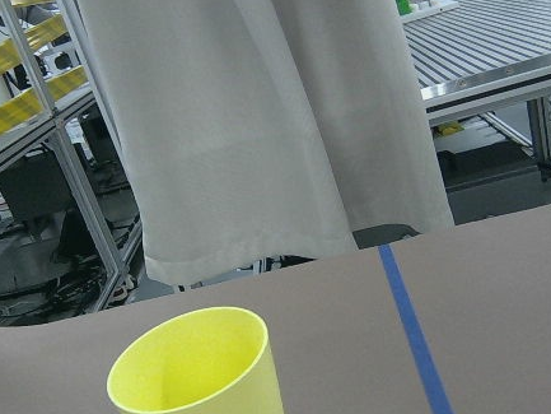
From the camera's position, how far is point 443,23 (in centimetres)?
156.9

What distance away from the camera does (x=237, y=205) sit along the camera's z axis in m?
1.09

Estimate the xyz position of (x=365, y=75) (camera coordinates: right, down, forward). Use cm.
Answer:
(14.8, -21.5, 97.6)

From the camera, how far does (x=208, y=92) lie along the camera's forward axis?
101.6cm

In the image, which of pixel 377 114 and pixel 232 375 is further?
pixel 377 114

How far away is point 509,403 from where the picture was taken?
0.31 m

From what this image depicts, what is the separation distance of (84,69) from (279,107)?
35.3cm

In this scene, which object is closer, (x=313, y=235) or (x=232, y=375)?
(x=232, y=375)

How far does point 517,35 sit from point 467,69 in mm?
214

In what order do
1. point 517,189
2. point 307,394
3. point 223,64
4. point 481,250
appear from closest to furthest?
point 307,394
point 481,250
point 223,64
point 517,189

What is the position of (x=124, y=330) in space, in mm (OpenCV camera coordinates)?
(-129, 105, 499)

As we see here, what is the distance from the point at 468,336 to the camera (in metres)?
0.37

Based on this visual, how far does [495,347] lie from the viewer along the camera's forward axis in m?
0.35

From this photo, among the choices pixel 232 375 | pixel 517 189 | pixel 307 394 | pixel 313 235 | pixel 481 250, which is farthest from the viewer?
pixel 517 189

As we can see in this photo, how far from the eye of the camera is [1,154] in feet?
5.75

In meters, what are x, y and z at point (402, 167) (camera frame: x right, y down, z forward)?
(0.216, -0.067, 1.009)

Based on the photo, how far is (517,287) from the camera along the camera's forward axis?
0.40 meters

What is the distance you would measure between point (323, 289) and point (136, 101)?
65.4cm

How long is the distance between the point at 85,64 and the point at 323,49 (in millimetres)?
413

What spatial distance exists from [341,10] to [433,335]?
69.2 cm

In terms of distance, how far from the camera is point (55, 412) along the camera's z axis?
423mm

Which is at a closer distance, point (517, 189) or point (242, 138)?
point (242, 138)

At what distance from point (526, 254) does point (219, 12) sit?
68.8cm
